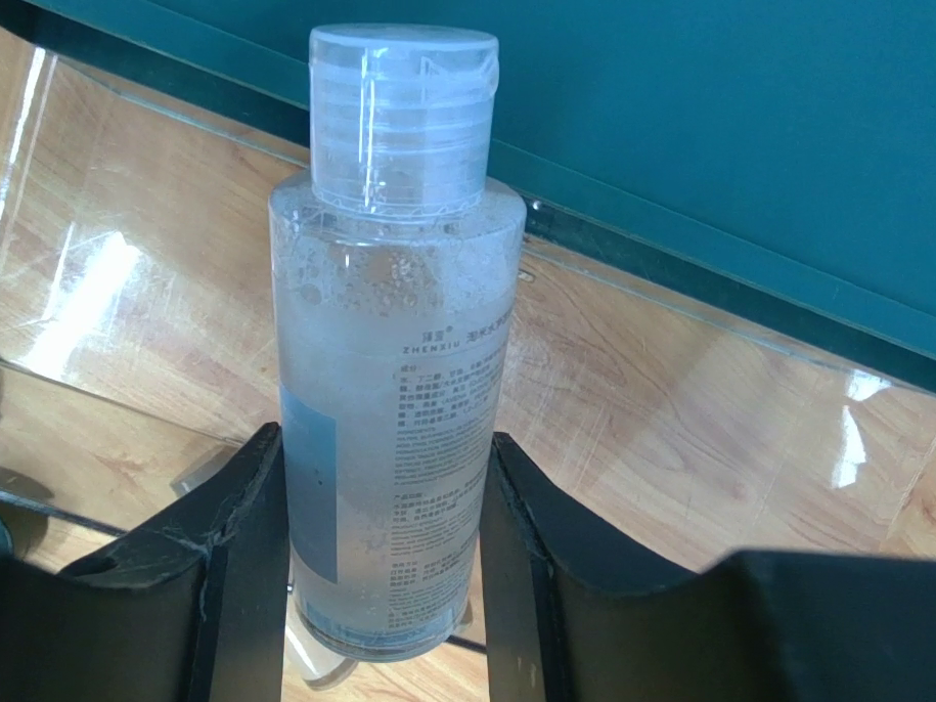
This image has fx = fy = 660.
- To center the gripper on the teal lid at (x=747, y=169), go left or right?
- Right
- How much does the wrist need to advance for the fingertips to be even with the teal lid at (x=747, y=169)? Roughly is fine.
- Approximately 36 millimetres
